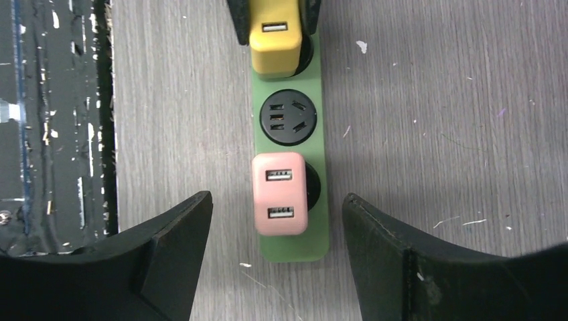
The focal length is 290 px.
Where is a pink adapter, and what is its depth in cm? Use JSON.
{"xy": [278, 167], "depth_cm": 13.7}
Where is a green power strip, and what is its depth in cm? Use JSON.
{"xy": [304, 247], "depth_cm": 18.4}
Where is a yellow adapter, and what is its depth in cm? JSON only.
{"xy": [274, 40], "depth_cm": 13.9}
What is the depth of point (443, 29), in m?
0.21
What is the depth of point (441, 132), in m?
0.21
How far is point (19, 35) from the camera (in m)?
0.22
